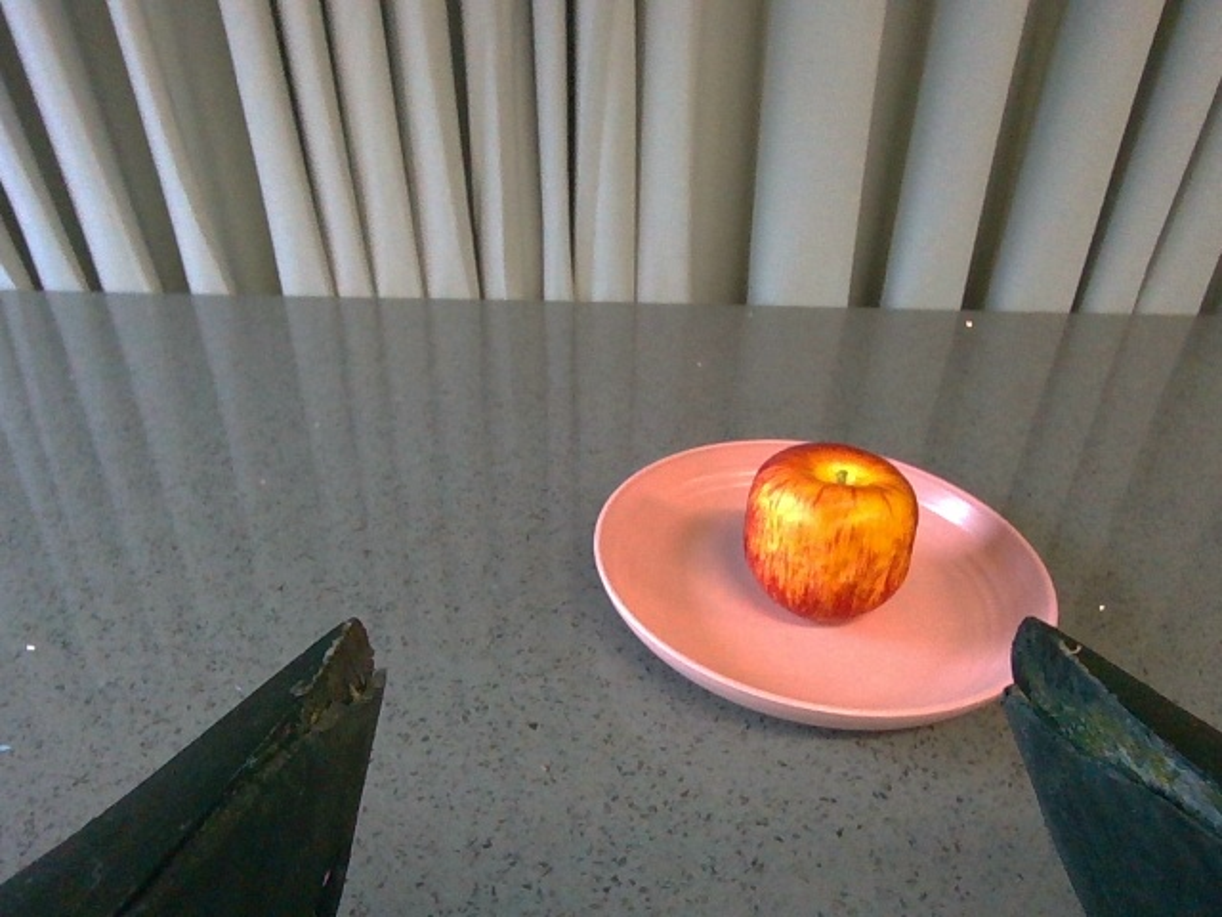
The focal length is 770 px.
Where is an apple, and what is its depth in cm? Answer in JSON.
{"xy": [829, 526], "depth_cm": 29.0}
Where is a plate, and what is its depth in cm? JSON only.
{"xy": [923, 660], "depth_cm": 30.6}
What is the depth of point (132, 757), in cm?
26.5
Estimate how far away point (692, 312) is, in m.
0.706
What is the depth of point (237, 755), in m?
0.072
